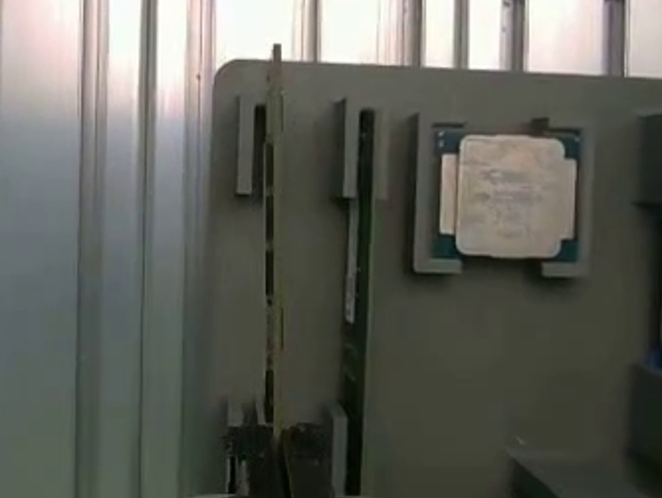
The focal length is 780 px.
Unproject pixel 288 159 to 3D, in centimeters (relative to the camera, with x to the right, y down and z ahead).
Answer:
(-1.6, -3.3, 28.7)

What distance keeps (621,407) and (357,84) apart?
0.156 m

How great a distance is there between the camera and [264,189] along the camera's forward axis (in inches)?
10.93

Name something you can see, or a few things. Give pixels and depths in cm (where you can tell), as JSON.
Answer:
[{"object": "square silver processor chip", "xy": [506, 195], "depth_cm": 28.6}, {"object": "holder", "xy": [490, 401], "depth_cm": 30.4}, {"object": "ram", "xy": [276, 199]}]

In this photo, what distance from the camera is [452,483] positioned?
0.993ft

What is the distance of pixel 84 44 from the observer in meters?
0.280

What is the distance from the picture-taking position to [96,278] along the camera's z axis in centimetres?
28.6

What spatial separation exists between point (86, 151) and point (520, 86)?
0.540 ft

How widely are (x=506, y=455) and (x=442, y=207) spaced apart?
0.318ft

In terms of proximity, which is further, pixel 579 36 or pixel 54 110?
pixel 579 36

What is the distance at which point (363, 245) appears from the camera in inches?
10.71

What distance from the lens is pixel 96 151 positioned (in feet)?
0.930

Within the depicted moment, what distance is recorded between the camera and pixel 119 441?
291 millimetres

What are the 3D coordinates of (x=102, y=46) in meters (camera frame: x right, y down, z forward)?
(-0.086, -0.076, 0.283)

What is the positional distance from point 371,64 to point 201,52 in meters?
0.064

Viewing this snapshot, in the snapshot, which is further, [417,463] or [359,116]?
[417,463]

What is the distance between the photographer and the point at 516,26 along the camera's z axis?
308 mm
